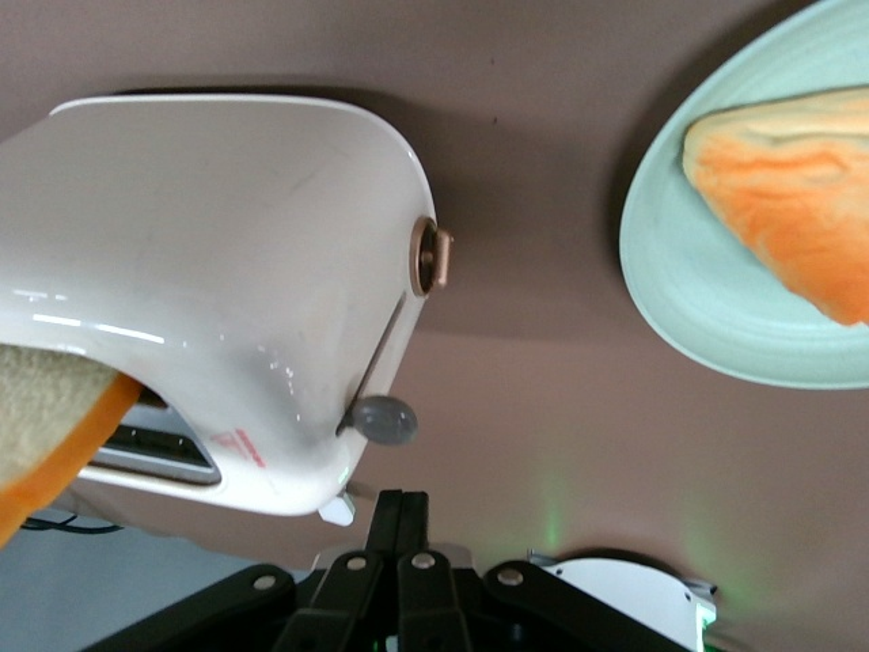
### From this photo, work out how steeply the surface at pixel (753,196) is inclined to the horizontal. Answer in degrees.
20°

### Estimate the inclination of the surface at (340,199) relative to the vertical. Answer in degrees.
2°

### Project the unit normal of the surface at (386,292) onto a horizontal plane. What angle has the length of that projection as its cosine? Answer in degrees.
2°

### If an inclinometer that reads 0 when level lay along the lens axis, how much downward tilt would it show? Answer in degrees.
43°

